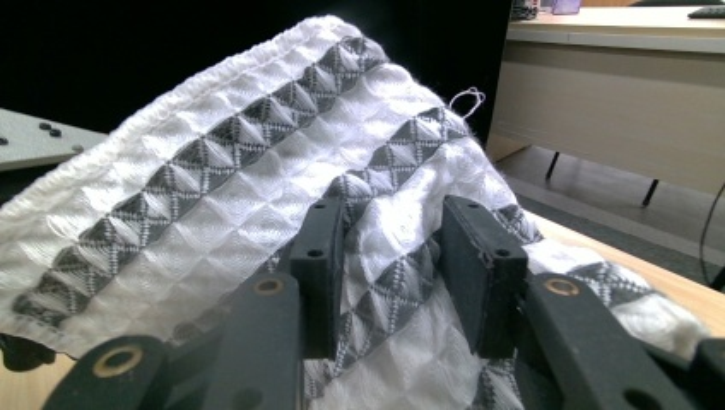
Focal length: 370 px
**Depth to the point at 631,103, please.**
1.326 m

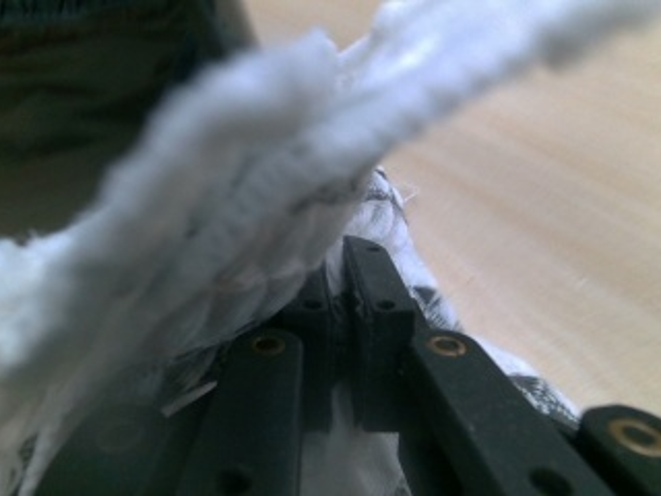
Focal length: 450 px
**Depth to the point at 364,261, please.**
0.095 m

